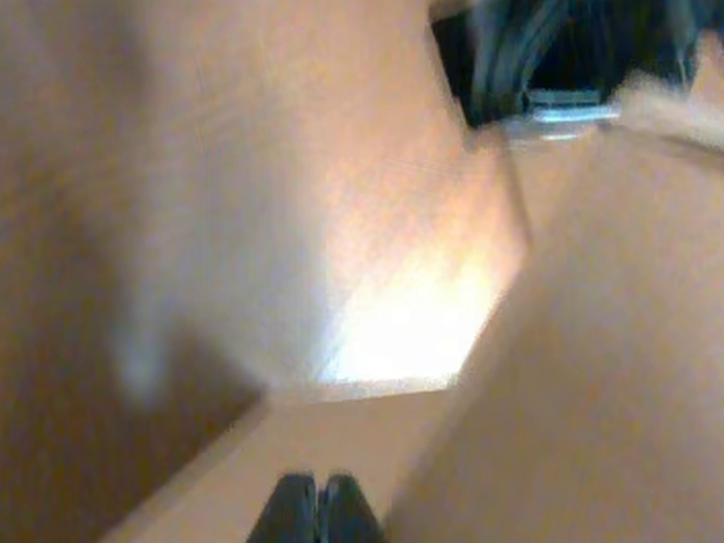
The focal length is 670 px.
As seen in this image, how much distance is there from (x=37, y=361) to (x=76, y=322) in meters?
0.022

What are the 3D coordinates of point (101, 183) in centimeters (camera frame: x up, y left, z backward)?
(3.4, 10.1, -25.3)

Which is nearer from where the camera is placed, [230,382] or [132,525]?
[132,525]

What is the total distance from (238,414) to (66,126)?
14.7 cm

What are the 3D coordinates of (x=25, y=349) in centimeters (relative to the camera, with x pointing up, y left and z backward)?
(-2.5, 11.0, -21.2)

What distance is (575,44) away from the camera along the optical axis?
10.40 inches

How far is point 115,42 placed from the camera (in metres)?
0.273

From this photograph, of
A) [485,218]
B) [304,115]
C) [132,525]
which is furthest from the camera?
[485,218]

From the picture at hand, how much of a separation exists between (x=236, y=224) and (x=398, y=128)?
0.272 m

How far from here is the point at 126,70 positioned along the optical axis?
0.276 metres

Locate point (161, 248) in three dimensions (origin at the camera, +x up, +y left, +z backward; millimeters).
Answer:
(10, 85, -279)

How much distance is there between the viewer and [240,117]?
0.350m

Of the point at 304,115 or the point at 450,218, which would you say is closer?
the point at 304,115

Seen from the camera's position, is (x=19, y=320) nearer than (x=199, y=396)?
Yes

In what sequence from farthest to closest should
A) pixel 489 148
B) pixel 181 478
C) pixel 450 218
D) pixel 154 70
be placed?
pixel 489 148 > pixel 450 218 > pixel 154 70 > pixel 181 478

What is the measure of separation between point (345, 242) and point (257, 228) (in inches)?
4.00

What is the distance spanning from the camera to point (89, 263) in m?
0.242

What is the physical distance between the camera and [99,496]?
0.229 metres

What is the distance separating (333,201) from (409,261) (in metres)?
0.126

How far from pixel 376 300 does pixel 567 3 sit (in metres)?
0.255

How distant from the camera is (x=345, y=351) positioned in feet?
1.359

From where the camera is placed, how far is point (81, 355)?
23.2cm

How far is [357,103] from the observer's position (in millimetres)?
495
